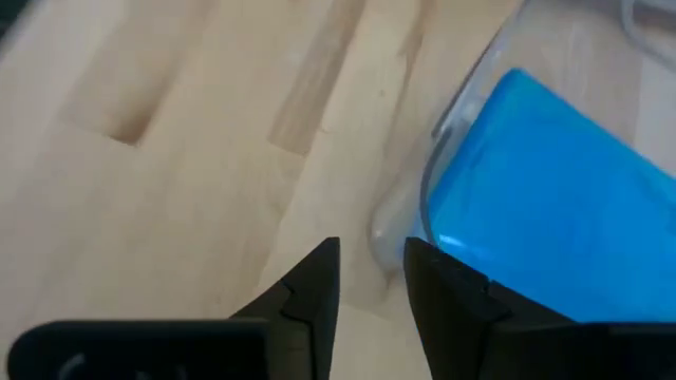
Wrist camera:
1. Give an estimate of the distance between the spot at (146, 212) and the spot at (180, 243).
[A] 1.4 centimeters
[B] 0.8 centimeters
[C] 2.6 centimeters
[C]
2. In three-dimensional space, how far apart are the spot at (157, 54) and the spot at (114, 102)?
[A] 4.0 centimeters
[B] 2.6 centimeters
[A]
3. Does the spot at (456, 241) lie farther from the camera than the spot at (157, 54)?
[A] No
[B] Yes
[A]
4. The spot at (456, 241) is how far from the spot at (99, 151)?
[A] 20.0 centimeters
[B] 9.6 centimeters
[A]
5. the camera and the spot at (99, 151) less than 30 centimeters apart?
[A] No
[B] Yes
[B]
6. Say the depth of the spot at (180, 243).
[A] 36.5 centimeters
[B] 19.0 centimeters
[B]
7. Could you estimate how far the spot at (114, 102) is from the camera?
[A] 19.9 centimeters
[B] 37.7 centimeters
[A]
